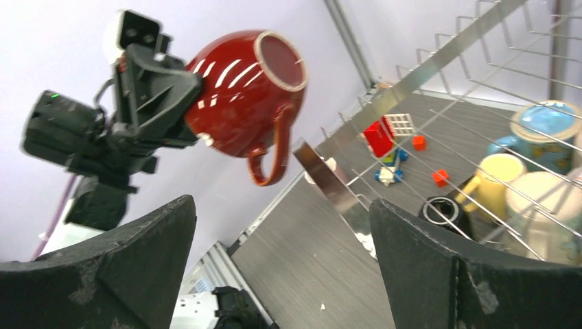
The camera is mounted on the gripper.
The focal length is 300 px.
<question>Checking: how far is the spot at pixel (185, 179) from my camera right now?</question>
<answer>Approx. 802 millimeters</answer>
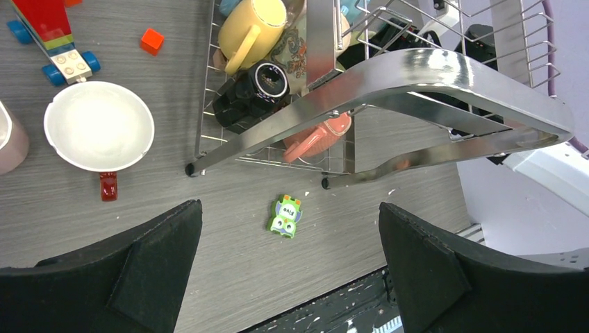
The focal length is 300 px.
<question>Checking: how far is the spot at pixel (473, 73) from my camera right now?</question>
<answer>Approx. 148 millimeters</answer>
